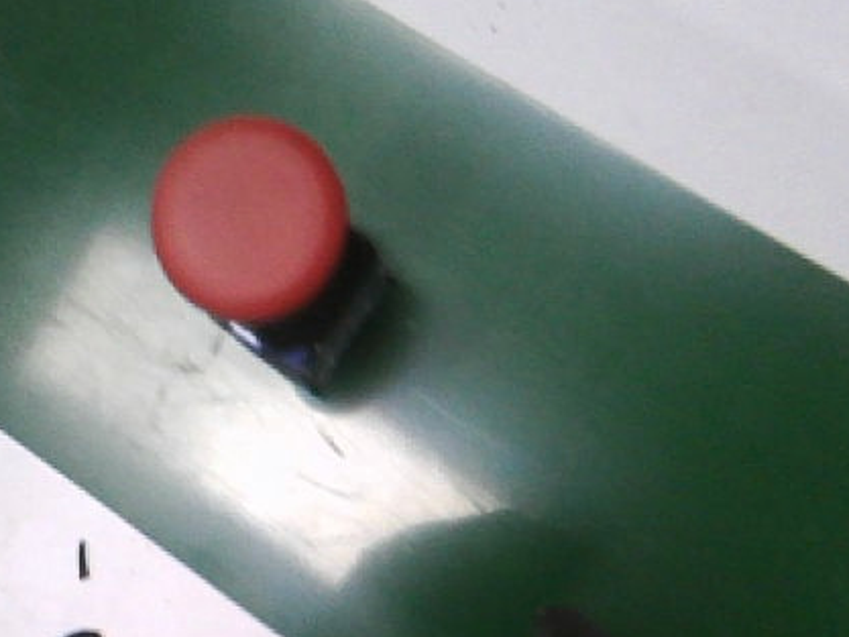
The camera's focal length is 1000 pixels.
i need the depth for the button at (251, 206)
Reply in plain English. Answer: From the lens, the button at (251, 206) is about 14.6 cm away.
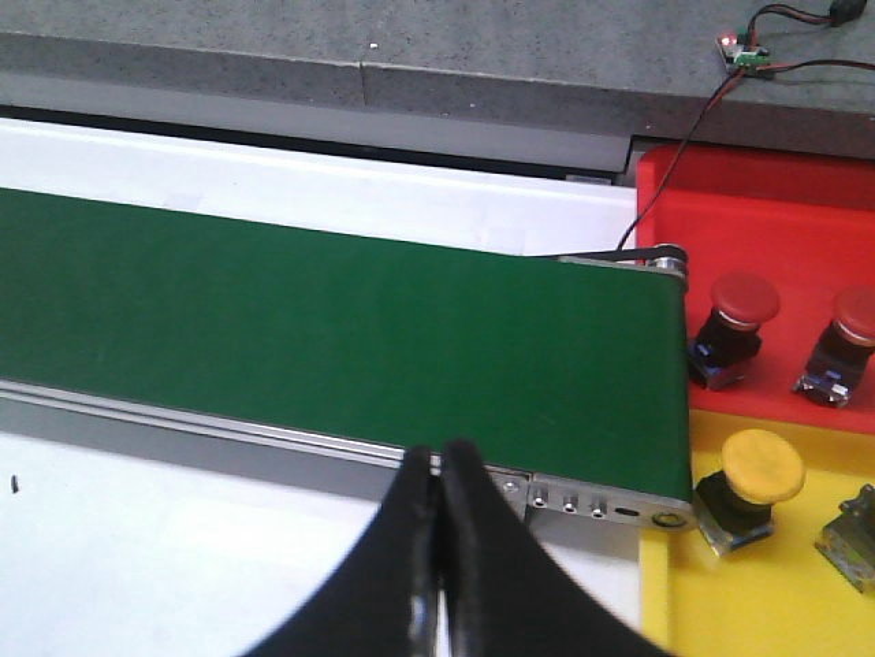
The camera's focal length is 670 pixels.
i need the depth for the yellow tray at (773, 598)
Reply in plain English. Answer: From the lens, the yellow tray at (773, 598) is about 35.7 cm away.
